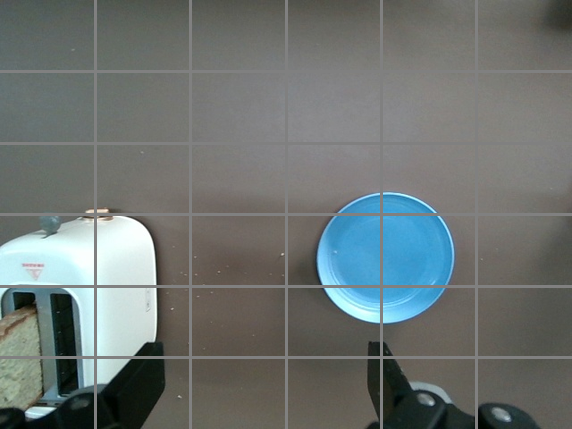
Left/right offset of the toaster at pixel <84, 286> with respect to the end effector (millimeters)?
214 mm left, more or less.
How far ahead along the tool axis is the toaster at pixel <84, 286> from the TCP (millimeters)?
209 mm ahead.
